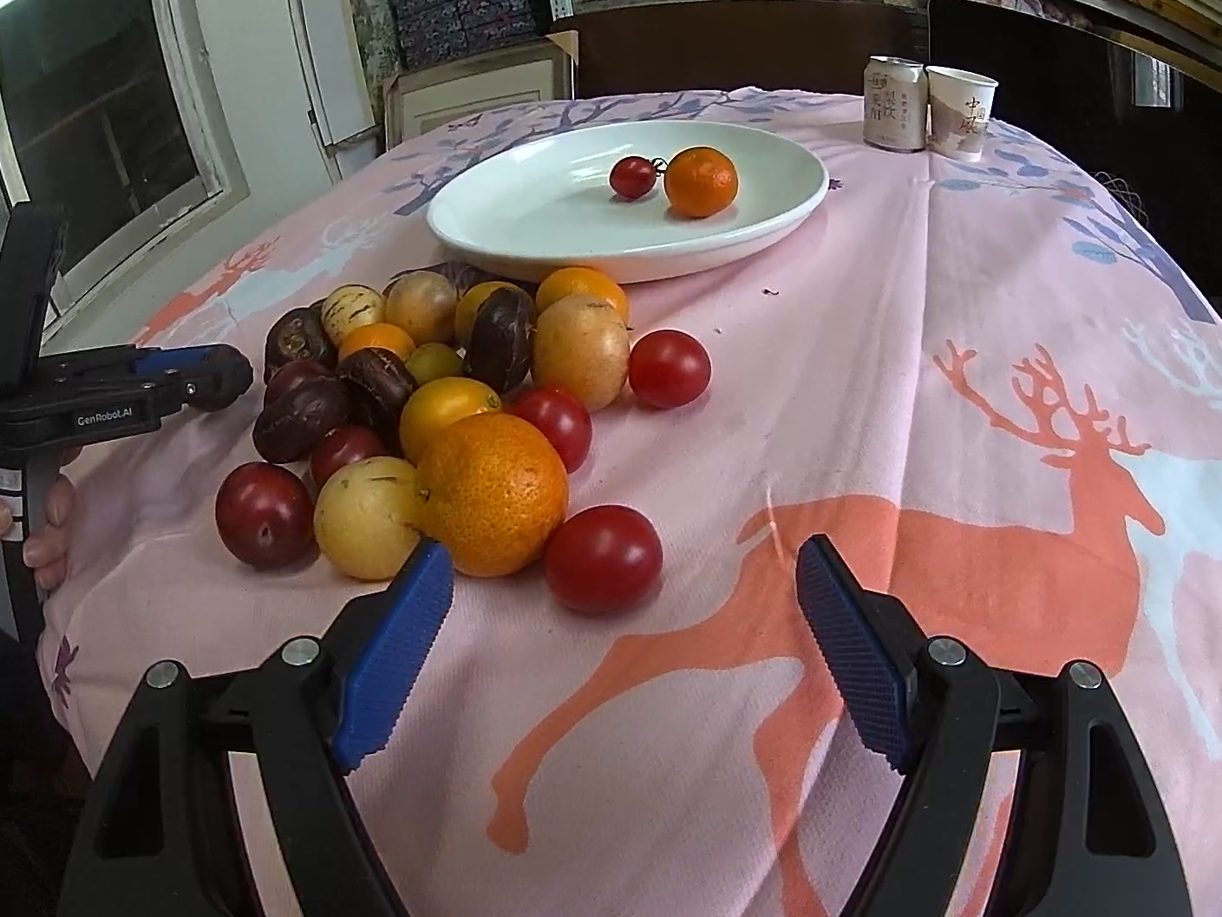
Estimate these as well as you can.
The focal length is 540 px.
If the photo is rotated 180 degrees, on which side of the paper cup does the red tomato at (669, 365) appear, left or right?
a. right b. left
a
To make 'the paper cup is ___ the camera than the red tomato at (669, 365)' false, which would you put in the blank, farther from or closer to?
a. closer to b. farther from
a
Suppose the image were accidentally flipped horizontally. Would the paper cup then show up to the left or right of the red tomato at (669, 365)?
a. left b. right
a
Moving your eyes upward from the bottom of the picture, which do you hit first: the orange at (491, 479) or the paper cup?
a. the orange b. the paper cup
a
